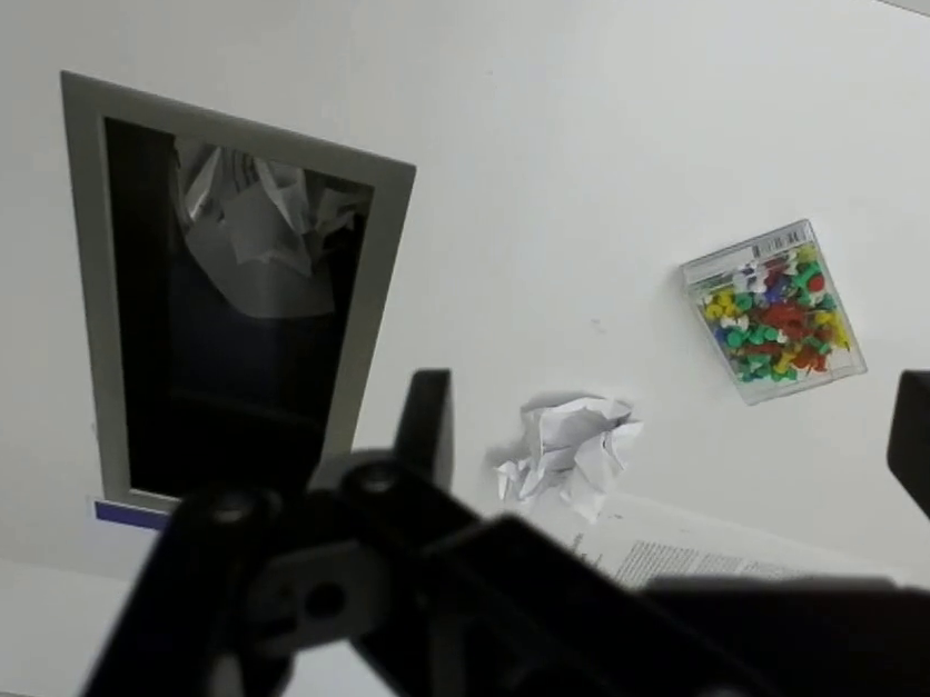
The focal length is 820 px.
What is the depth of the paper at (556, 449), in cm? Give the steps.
True size ≈ 6.4 cm
Opposite edges: (523, 434), (617, 477)
Size in pixels = √((617 − 523)² + (477 − 434)²) = 103 px
Distance from the camera = focal length × true size / size in pixels = 820 × 6.4 / 103 = 51.0 cm
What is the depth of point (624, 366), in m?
0.475
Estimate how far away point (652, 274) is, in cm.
42.9
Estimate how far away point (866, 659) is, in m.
0.085
